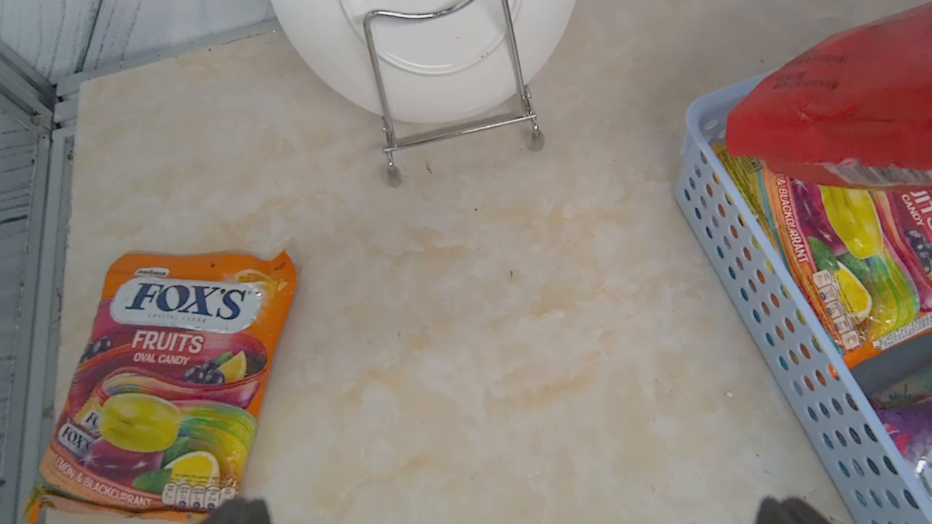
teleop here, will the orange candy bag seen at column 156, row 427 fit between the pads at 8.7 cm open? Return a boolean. False
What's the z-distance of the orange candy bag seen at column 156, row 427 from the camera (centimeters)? Roughly 31.0 cm.
